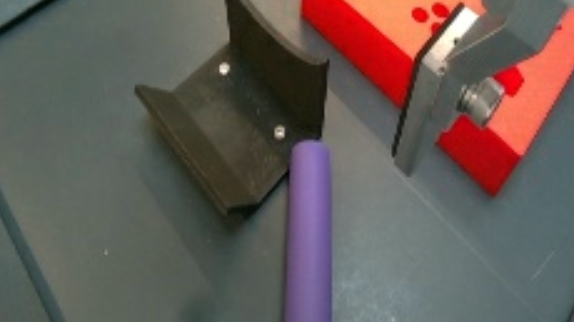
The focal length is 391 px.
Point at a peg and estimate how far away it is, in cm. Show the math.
Location: (308, 280)
Edges: (285, 289), (330, 289)
Size in pixels = 330 − 285 = 45 px
Real size ≈ 3.0 cm
Distance from the camera = focal length × real size / size in pixels = 391 × 3.0 / 45 = 26.1 cm
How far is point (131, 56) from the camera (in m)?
0.382
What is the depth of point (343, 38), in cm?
37.7
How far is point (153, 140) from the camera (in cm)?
33.9
